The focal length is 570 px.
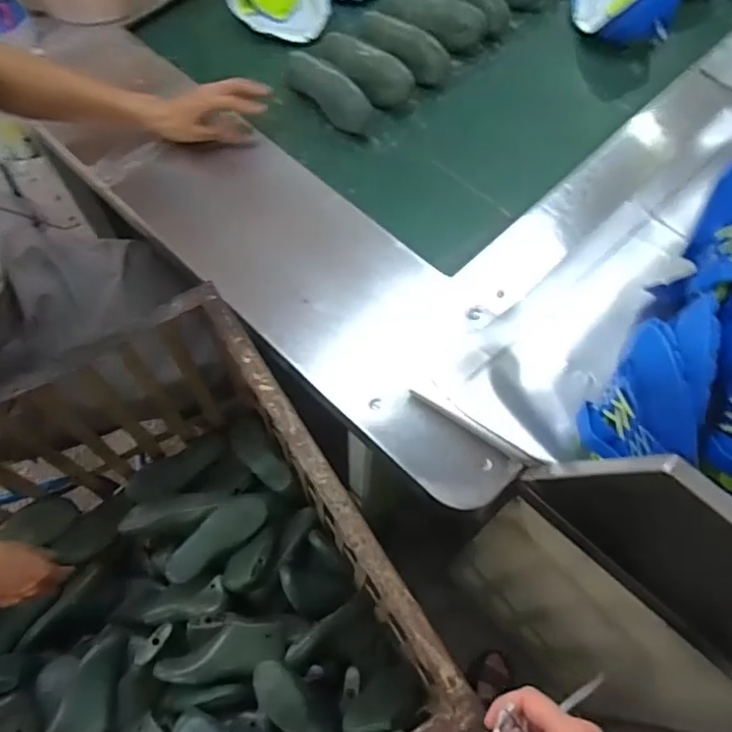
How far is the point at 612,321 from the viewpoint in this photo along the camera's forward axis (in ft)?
2.526

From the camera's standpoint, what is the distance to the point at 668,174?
0.918 m

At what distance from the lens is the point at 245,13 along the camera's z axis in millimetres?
1104

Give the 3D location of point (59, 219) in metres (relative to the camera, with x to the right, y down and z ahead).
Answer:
(-1.027, -0.477, 1.916)

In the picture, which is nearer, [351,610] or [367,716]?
[367,716]

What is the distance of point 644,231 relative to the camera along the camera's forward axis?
0.852 meters

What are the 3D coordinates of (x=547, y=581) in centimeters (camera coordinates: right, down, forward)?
(25.3, 30.4, 77.6)

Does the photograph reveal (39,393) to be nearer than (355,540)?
No

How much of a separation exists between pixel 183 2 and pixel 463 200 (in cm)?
69.5

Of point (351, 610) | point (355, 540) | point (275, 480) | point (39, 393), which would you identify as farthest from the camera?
point (275, 480)

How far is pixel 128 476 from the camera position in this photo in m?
1.016

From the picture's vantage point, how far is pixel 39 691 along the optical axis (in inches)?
31.67

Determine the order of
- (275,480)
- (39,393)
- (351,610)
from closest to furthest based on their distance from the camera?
(39,393), (351,610), (275,480)

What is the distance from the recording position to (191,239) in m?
0.834

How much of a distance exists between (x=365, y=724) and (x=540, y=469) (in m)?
0.444

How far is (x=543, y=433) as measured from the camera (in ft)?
2.229

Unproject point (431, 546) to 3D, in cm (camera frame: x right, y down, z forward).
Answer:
(15.1, 42.8, 129.7)

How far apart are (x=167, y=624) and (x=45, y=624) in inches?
7.96

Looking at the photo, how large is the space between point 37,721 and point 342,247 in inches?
33.79

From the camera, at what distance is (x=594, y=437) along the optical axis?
2.065ft

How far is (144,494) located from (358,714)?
54.0cm

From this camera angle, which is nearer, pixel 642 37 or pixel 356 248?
pixel 356 248

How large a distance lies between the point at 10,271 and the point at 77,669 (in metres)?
0.608
